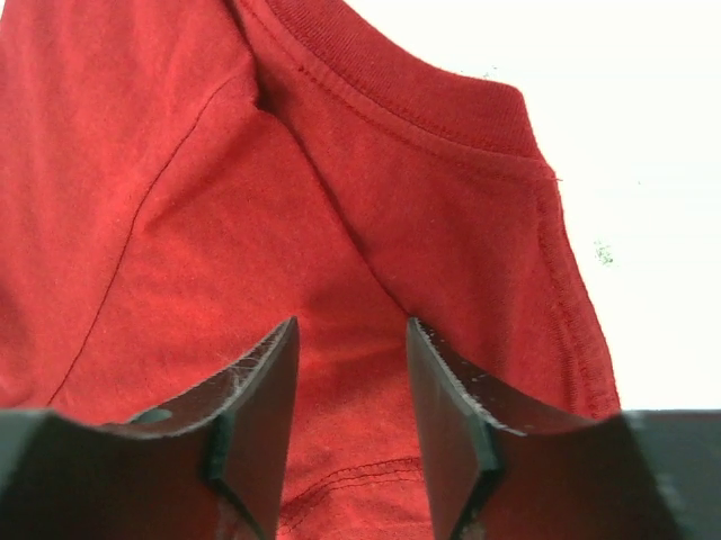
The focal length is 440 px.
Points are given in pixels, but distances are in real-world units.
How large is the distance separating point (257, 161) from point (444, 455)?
11.7 centimetres

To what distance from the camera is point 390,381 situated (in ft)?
0.532

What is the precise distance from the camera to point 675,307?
12.6 centimetres

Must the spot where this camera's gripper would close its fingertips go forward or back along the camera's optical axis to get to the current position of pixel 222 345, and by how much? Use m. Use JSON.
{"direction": "forward", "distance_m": 0.036}

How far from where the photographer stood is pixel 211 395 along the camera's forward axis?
0.086m

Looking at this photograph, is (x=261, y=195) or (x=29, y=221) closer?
(x=261, y=195)

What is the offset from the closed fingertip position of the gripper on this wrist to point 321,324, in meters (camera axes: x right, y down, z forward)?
(-0.012, -0.001, 0.014)

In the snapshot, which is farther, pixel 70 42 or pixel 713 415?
pixel 70 42

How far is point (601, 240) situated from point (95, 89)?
0.654ft

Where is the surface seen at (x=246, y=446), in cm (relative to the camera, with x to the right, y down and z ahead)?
(-2.1, 3.3, 8.3)

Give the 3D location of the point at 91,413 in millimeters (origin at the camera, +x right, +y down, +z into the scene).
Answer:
(-137, 73, 224)

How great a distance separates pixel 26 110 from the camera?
0.194m

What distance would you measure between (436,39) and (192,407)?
0.404ft

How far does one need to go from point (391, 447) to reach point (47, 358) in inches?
7.40

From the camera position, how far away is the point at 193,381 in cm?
19.5

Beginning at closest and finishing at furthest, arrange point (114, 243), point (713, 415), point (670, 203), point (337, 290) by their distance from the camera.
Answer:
point (713, 415), point (670, 203), point (337, 290), point (114, 243)

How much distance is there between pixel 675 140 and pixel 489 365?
3.37 inches

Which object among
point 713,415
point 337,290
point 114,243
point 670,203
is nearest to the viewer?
point 713,415

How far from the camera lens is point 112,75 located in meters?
0.176

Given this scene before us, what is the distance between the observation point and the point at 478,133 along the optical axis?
13.7 centimetres

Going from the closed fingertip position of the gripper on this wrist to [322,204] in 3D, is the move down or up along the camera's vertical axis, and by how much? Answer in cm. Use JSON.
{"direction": "up", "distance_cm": 4.4}

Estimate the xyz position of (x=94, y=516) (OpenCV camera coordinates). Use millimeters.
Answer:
(-26, 24, 42)

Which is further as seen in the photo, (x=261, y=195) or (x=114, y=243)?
(x=114, y=243)

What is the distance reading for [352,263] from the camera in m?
0.155

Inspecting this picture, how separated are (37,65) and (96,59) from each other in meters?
0.032

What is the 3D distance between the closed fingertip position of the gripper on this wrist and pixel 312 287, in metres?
0.023

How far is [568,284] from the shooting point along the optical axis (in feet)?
0.454
